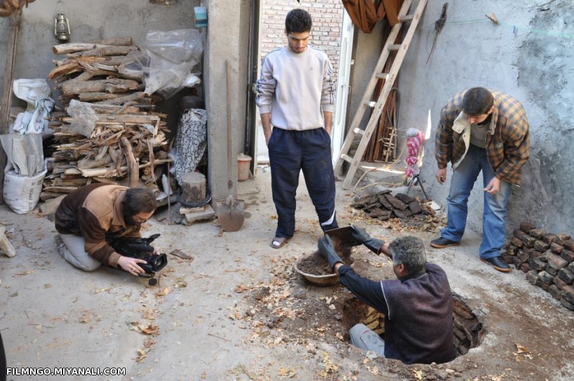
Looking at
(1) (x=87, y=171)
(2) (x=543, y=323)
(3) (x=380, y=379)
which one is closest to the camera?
(3) (x=380, y=379)

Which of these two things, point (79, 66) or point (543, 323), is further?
point (79, 66)

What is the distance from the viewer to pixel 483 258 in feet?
15.6

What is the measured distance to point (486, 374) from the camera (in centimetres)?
318

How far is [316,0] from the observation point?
11.6 metres

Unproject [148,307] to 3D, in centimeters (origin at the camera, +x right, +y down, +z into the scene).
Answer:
(-117, 98, 382)

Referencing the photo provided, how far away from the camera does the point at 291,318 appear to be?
12.3 ft

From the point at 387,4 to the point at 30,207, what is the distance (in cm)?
554

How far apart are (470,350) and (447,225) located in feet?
6.43

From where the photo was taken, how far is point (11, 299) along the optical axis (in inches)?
144

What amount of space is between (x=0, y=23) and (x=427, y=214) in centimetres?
595

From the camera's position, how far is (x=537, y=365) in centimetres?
331

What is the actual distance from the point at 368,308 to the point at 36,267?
313 cm

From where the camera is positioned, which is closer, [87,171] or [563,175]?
[563,175]

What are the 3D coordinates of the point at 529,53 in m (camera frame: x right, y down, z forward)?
(2.45, -1.39, 4.60)

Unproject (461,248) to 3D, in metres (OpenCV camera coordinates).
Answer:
(1.95, 0.65, 5.08)

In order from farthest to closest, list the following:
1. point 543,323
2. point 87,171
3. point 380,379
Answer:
1. point 87,171
2. point 543,323
3. point 380,379

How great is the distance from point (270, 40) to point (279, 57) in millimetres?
8104

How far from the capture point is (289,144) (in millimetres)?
4602

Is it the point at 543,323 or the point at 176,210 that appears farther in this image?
the point at 176,210

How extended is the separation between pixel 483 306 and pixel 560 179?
1461 mm

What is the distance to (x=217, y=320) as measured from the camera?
12.0ft

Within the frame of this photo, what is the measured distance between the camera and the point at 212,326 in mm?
3586
